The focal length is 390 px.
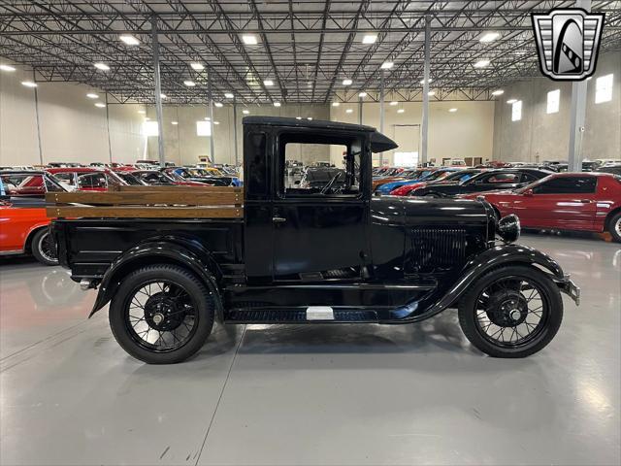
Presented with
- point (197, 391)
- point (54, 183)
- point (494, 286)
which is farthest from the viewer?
point (54, 183)

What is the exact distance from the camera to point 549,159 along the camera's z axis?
1012 inches

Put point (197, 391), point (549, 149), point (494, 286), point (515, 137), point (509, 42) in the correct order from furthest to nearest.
1. point (515, 137)
2. point (549, 149)
3. point (509, 42)
4. point (494, 286)
5. point (197, 391)

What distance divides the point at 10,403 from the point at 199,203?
1.91 m

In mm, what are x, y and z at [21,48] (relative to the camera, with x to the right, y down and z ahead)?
(-15796, -10115, 21469)

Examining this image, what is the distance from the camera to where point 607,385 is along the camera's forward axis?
9.39 feet

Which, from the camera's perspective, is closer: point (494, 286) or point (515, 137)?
point (494, 286)

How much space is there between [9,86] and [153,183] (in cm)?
1742

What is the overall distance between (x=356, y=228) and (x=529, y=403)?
1722mm

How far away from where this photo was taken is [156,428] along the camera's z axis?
7.96 feet

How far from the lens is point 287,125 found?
122 inches

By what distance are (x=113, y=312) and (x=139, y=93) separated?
3595 cm

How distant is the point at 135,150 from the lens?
38.2 m

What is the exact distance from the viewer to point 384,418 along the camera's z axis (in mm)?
2510

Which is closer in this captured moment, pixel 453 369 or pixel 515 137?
pixel 453 369

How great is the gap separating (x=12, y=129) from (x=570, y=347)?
1081 inches

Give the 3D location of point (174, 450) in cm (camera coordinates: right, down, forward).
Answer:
(-78, 124, 224)

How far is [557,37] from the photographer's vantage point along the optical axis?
643cm

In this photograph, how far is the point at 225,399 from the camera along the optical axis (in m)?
2.72

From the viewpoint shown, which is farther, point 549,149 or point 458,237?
point 549,149

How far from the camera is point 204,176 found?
16453 mm

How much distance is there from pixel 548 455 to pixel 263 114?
127ft

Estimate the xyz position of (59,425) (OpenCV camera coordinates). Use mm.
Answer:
(-1572, 1207, 2459)
